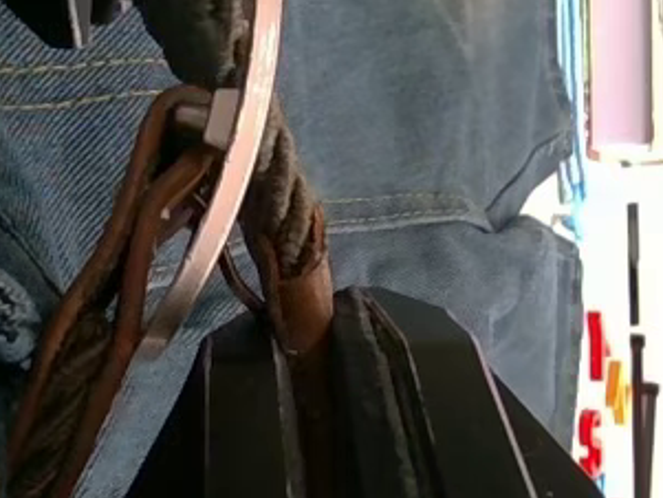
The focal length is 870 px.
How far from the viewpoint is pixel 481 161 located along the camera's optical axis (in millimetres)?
319

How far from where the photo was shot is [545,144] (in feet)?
1.334

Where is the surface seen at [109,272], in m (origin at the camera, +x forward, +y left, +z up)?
(0.082, 0.021, -0.002)

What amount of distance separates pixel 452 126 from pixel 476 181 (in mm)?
24

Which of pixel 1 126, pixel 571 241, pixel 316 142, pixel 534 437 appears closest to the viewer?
pixel 534 437

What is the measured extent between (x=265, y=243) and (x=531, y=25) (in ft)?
1.135

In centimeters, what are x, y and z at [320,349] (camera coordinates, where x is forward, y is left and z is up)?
(8.2, 0.1, -1.0)

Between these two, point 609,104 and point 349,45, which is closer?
point 349,45

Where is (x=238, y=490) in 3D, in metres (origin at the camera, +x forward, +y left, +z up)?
(0.064, 0.007, -0.018)

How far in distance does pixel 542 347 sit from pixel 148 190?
0.324 m

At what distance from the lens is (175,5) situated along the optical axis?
0.264ft

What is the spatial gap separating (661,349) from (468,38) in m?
0.410

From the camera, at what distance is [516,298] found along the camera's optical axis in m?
0.337

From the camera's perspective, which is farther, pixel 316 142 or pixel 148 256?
pixel 316 142

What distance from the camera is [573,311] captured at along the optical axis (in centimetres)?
43.3

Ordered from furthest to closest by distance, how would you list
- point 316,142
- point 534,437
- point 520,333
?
point 520,333, point 316,142, point 534,437

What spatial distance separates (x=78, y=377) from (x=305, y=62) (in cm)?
16.6

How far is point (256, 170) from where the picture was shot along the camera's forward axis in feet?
0.264

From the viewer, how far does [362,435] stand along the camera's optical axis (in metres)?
0.068

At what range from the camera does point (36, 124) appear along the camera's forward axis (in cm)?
14.6

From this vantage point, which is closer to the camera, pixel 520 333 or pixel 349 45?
pixel 349 45

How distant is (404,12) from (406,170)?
0.163 ft

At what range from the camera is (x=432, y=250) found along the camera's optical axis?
277mm
